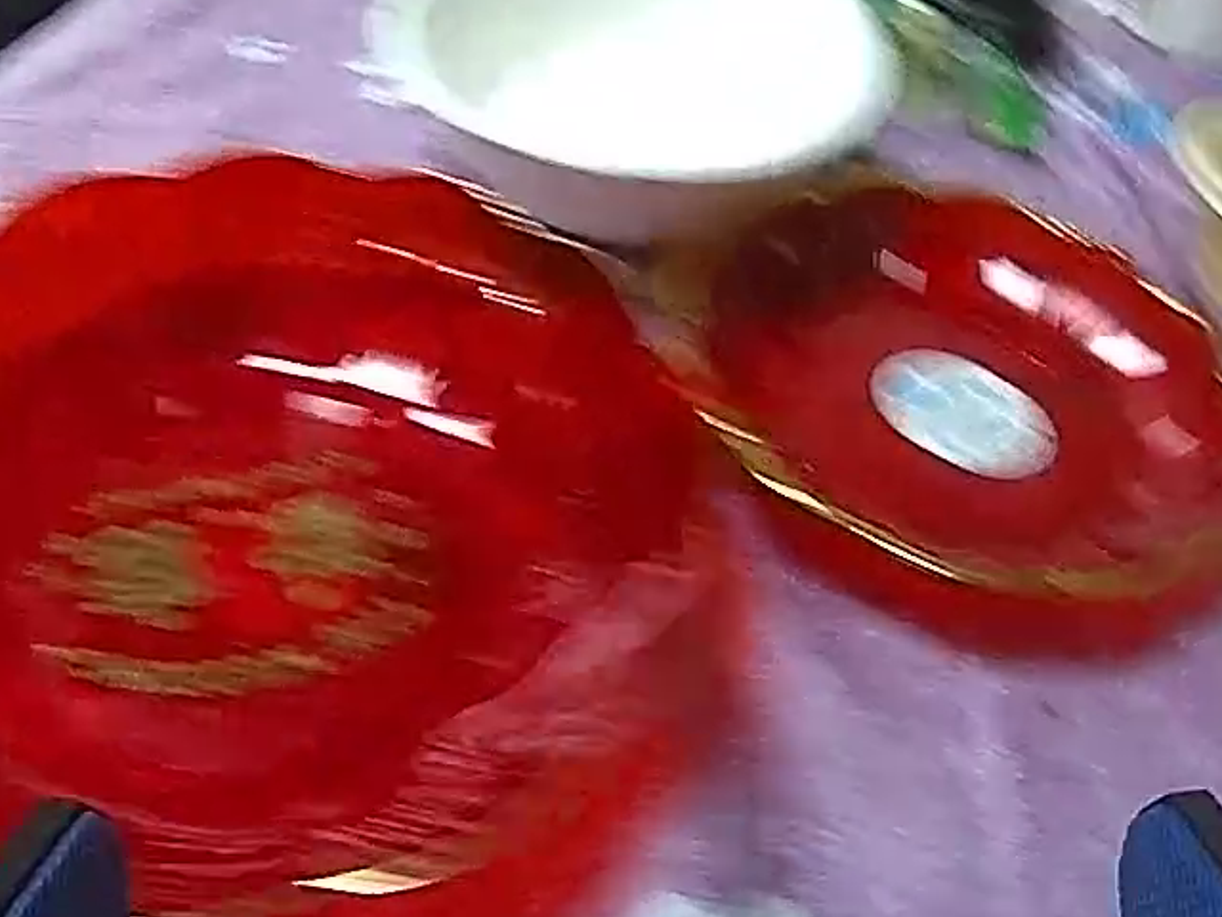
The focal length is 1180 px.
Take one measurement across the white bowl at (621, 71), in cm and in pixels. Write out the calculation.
Actual size ≈ 15.6 cm
Edges: (371, 41), (889, 115)
Size in the image = √((889 − 371)² + (115 − 41)²) = 523 px
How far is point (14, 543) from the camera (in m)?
0.24
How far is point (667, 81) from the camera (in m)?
0.39
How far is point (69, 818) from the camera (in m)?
0.10
